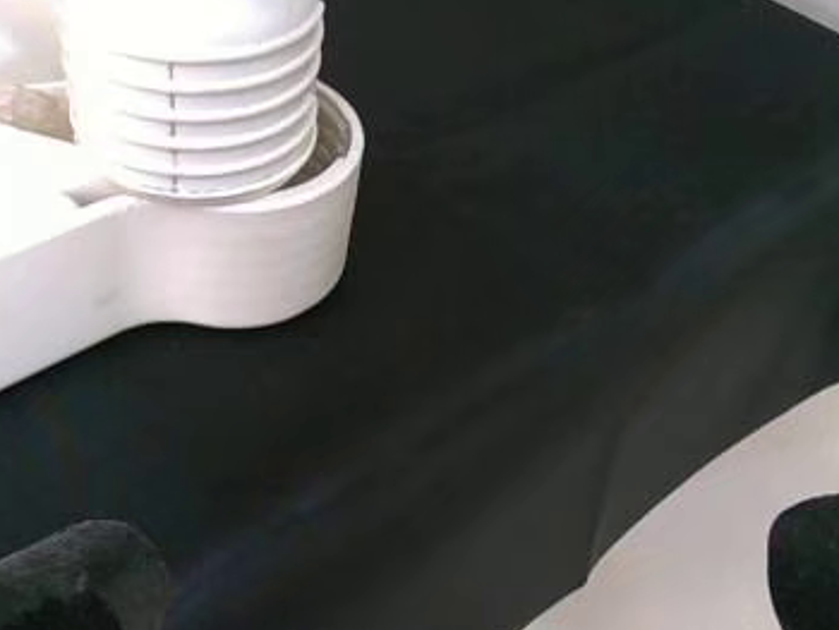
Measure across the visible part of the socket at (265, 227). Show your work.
Real size ≈ 6.3 cm
Endpoints: (127, 309), (360, 172)
Size in the image = √((360 - 127)² + (309 - 172)²) = 270 px
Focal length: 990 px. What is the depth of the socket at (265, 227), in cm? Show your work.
Distance from the camera = focal length · real size / size in the image = 990 · 6.3 / 270 = 23.1 cm
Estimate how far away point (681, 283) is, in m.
0.284
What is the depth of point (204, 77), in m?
0.190
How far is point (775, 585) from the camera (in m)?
0.102
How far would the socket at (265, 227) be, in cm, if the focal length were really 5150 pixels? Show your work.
Distance from the camera = focal length · real size / size in the image = 5150 · 6.3 / 270 = 120.2 cm
